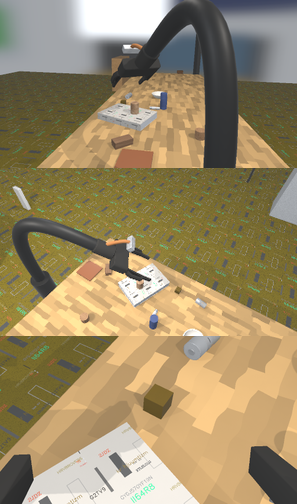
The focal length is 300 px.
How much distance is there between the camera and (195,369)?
39.8 cm

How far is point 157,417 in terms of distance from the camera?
1.146 feet

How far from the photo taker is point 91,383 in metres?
0.373

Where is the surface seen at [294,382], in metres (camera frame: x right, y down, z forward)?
(0.181, -0.047, 0.394)

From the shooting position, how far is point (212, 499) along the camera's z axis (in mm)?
299

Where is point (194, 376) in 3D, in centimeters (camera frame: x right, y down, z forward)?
(5.8, -5.6, 39.0)

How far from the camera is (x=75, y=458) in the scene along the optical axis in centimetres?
28.2

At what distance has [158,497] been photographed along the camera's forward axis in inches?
10.51

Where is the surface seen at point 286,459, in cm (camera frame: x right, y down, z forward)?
(14.2, 4.1, 33.0)

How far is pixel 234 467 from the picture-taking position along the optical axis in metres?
0.320

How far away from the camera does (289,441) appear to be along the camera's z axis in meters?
0.343

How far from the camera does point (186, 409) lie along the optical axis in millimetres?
359
